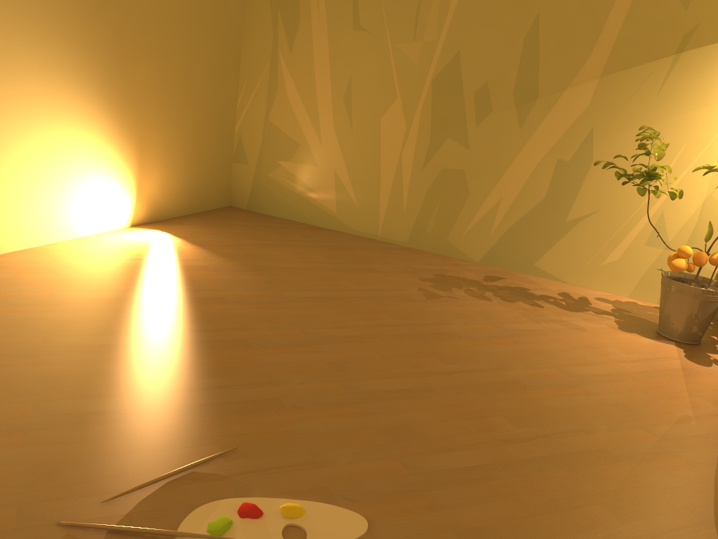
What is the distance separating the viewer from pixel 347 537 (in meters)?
1.20

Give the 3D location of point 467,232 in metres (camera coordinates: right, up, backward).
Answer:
(0.59, 0.20, -3.40)

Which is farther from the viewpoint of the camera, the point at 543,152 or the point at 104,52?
the point at 543,152

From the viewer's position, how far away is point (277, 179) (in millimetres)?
3776

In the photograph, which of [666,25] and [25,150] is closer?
[25,150]

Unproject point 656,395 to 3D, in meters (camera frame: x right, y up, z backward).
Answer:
(0.98, -0.41, -2.05)

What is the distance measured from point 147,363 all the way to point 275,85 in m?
2.31

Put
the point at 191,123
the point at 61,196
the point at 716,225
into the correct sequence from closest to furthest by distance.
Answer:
1. the point at 61,196
2. the point at 716,225
3. the point at 191,123

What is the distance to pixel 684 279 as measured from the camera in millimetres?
2597

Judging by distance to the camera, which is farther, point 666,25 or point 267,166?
point 267,166

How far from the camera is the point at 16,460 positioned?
1.29m

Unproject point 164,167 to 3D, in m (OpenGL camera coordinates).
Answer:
(-1.03, 0.54, -3.29)

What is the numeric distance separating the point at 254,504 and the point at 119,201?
219 centimetres

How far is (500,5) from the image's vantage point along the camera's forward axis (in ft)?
10.2

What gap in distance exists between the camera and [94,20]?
2.65m

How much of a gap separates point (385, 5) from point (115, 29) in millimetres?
1379

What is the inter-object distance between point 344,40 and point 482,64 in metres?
0.78

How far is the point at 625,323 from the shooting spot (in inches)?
108

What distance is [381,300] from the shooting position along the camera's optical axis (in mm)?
2591

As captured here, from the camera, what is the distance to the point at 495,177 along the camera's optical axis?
328 cm

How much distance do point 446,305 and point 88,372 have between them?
1464mm

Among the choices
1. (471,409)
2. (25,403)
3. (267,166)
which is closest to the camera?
(25,403)

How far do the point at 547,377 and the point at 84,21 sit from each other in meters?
2.32
